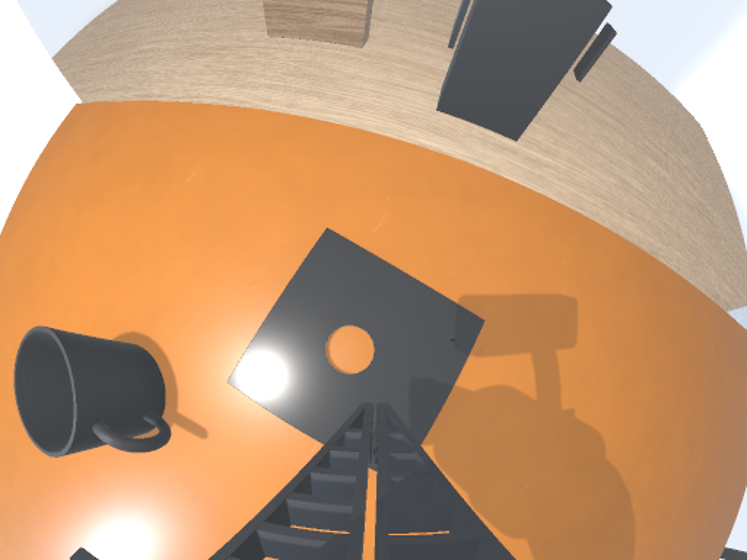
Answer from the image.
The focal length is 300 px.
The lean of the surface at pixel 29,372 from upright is 0°.
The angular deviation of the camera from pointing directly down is 17°.
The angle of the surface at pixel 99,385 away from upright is 0°.
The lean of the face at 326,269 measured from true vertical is 90°.
